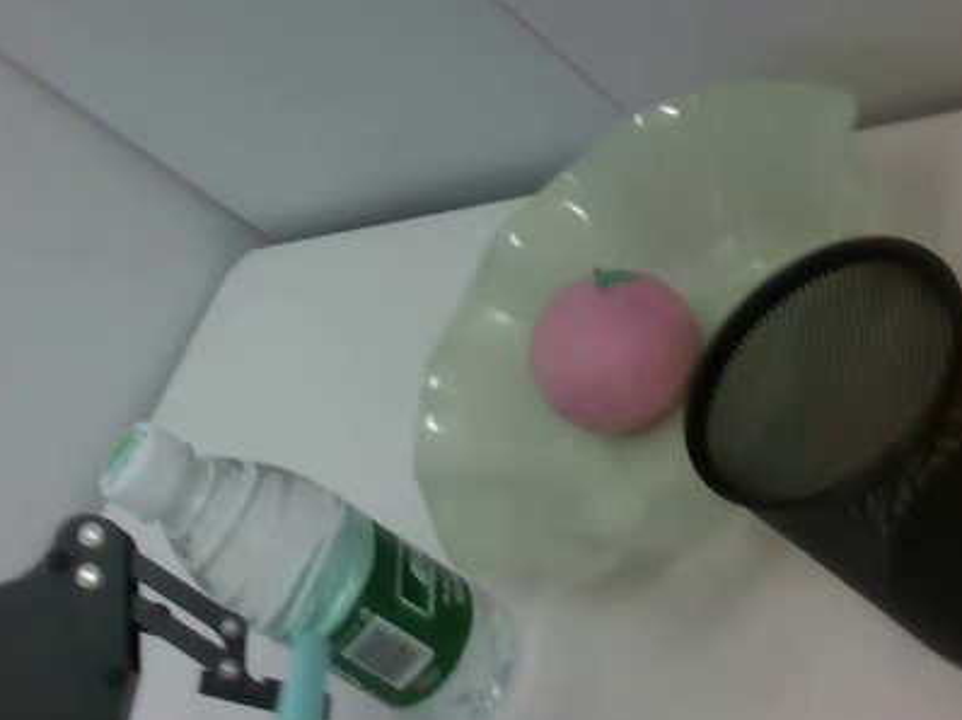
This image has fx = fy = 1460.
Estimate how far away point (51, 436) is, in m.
0.988
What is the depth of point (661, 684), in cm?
51.3
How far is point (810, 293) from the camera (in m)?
0.417
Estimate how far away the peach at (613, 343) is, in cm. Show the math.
True size ≈ 5.9 cm
Endpoints: (613, 286), (613, 436)
Size in the image = 436 - 286 = 150 px
Distance from the camera = focal length * true size / size in the image = 1460 * 5.9 / 150 = 57.4 cm
